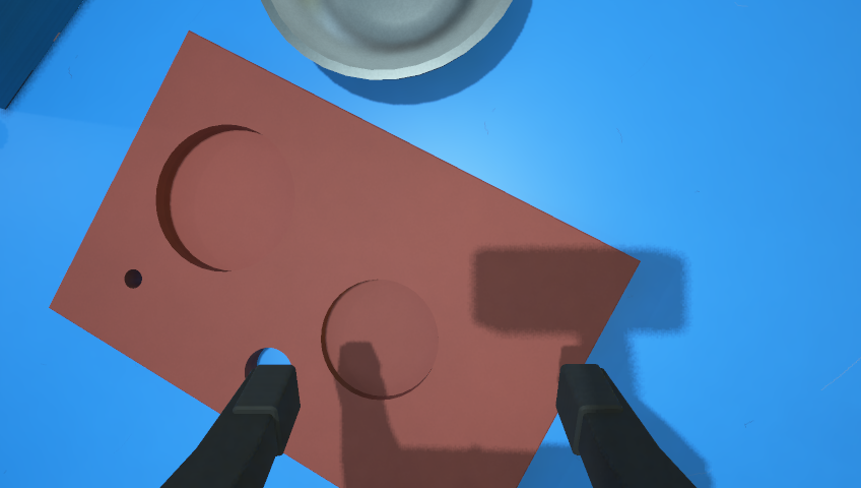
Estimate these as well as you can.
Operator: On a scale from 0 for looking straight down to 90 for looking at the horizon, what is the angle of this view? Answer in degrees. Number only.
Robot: 7
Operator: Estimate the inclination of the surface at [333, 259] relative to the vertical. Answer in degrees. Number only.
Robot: 90
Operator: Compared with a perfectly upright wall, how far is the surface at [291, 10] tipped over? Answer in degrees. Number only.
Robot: 32
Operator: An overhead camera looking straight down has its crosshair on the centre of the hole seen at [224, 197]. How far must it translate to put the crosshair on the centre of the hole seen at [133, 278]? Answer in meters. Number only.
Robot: 0.04
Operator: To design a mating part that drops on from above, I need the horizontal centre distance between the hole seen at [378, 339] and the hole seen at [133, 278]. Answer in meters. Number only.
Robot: 0.09
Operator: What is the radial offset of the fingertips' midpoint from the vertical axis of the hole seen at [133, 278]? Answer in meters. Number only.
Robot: 0.11
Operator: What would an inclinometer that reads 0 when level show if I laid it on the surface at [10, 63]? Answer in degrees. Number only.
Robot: 90
